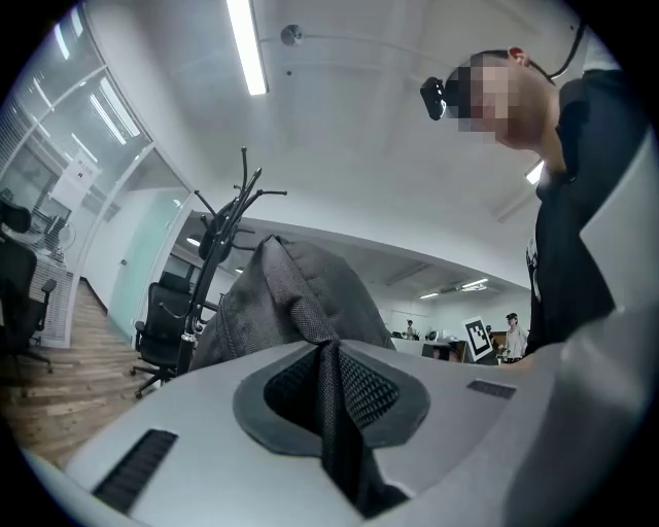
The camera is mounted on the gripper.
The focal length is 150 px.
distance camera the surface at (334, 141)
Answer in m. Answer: Depth: 2.100m.
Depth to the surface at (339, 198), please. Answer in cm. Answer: Close to 198.2cm.
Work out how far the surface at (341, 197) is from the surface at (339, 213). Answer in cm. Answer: About 29.7cm.
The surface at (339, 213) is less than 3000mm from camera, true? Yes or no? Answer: Yes
